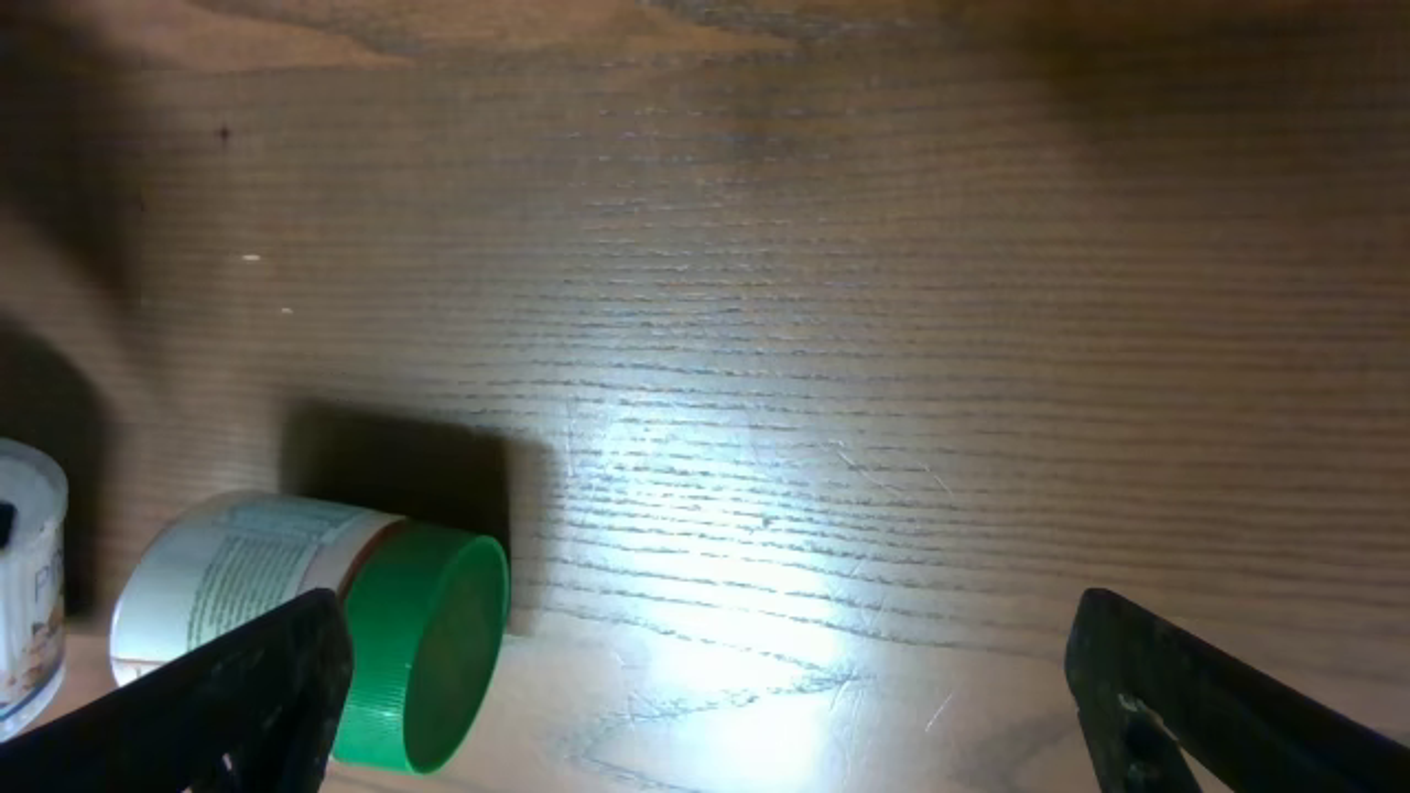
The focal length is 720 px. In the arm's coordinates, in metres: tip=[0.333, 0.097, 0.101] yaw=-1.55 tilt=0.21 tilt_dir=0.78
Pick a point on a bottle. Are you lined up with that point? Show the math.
Bottle: at (261, 547)
Where the gripper would land: (759, 408)
Gap right in the image ≈ -0.126 m
Gap up in the image ≈ -0.029 m
Image right, in the arm's axes = (cos(yaw), sin(yaw)) = (cos(-1.55), sin(-1.55)) = (0.021, -1.000)
Image up, in the arm's axes = (-sin(yaw), cos(yaw)) = (1.000, 0.021)
Move = gap right × image right + gap up × image up = -0.126 × (0.021, -1.000) + (-0.029) × (1.000, 0.021) = (-0.032, 0.125) m
Target = tip + move = (0.333, 0.097) + (-0.032, 0.125) = (0.301, 0.222) m
Length of the move = √((-0.032)² + 0.125²) = 0.129 m
Lined up (within 0.02 m)? 0.129 ≥ 0.02, so no
